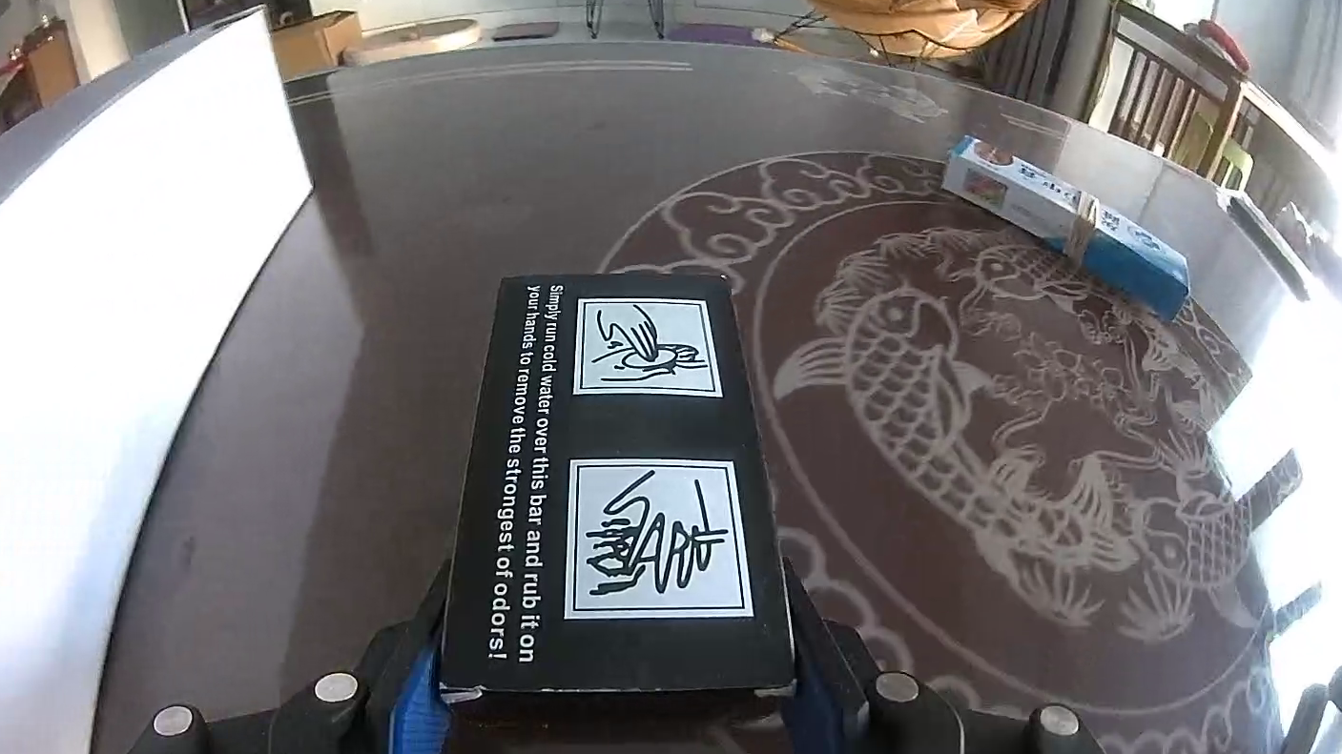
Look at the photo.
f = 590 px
Operator: the black box broader than 3.8 cm
(Y/N)
Robot: Y
Operator: I want to know how far the black box is from the camera. Report lengths in centimetres.
Robot: 9.5 cm
